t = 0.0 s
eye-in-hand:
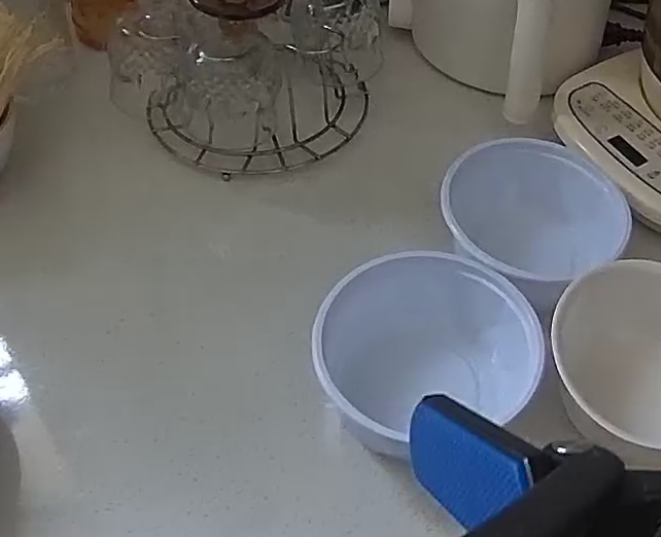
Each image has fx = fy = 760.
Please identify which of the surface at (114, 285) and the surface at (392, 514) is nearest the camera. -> The surface at (392, 514)
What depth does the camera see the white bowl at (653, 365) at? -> About 424 millimeters
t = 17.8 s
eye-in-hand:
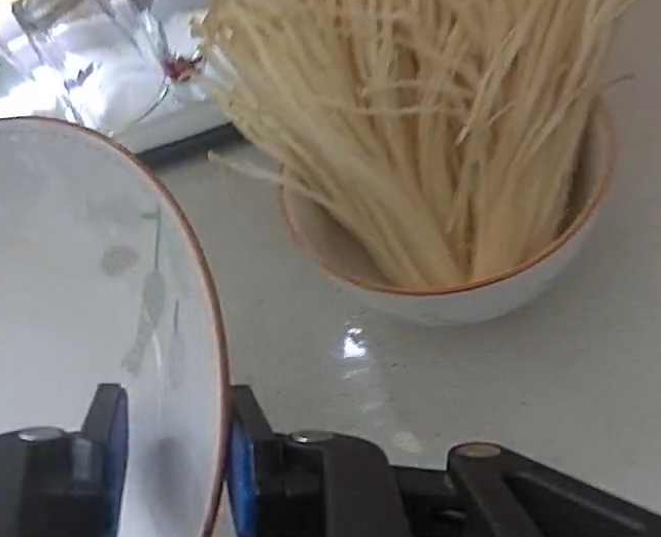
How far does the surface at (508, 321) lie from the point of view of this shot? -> About 292 millimeters
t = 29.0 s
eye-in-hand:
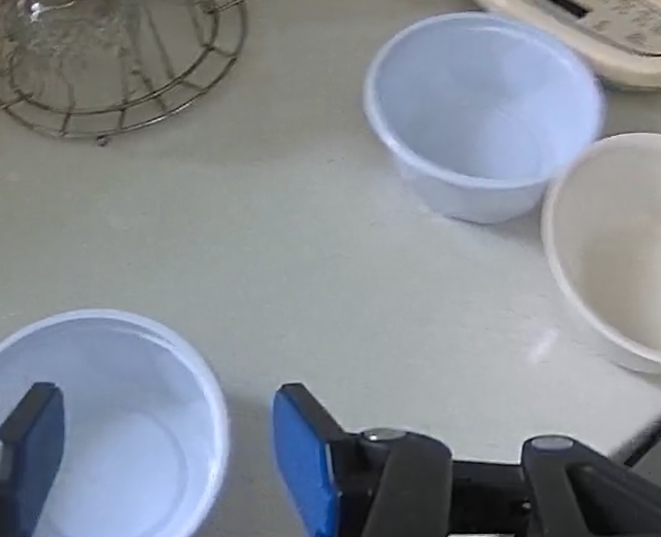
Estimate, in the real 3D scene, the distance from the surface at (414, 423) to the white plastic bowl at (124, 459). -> About 128 millimeters
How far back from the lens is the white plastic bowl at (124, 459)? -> About 322 millimeters
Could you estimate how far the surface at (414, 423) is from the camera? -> About 330 millimeters
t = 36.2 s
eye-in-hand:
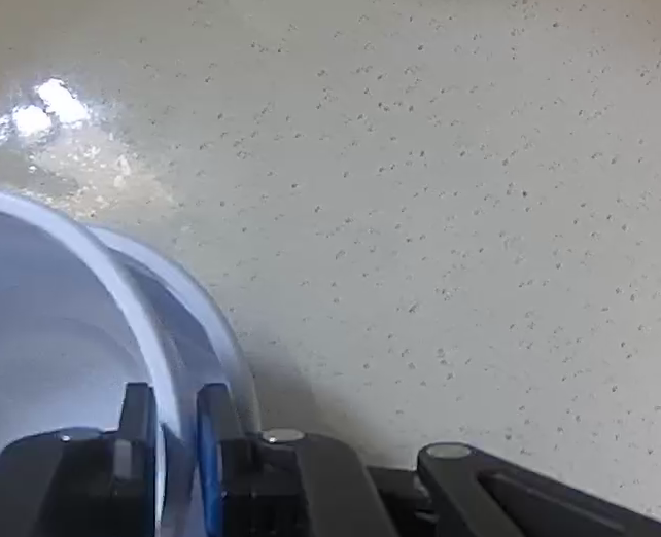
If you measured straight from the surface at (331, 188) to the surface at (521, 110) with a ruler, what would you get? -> About 66 millimeters
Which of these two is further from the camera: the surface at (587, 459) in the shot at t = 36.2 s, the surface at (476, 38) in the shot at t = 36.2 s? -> The surface at (476, 38) in the shot at t = 36.2 s
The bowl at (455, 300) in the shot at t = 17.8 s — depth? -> About 235 millimeters
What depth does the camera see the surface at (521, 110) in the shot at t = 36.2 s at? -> About 233 millimeters
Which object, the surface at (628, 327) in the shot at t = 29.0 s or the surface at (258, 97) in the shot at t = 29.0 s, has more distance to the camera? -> The surface at (258, 97) in the shot at t = 29.0 s
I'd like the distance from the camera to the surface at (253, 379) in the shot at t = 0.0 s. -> About 426 millimeters
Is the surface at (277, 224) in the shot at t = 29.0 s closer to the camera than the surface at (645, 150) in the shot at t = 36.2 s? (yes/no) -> No
